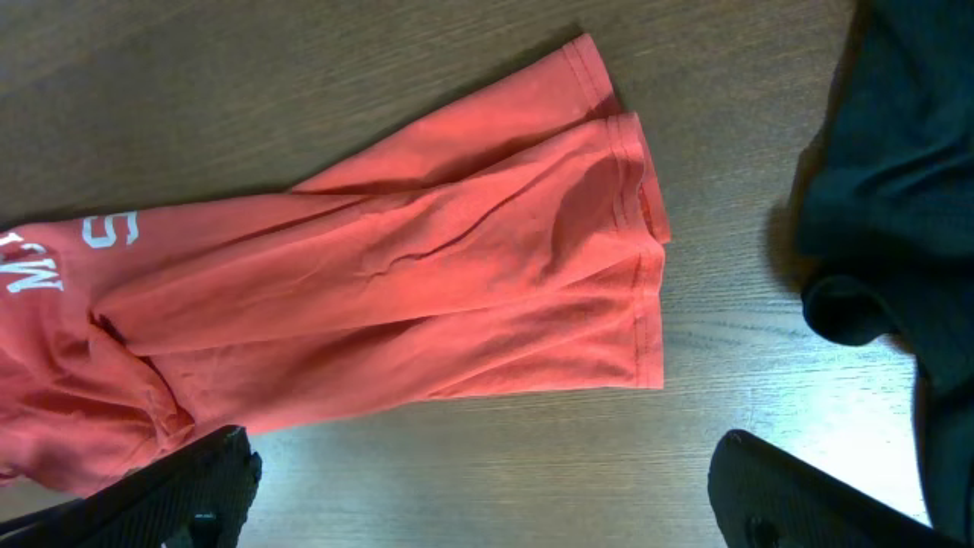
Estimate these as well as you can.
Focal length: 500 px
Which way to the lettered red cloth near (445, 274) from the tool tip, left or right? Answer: Left.
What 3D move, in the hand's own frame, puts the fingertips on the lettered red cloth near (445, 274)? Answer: Left by 2.3 centimetres, down by 4.9 centimetres, forward by 18.9 centimetres.
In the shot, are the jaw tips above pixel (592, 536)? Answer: Yes.
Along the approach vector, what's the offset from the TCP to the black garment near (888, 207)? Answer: 15.5 centimetres.
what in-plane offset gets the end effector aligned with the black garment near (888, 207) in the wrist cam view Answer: Right by 19.3 centimetres, up by 0.2 centimetres.
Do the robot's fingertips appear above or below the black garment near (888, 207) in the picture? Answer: Below.
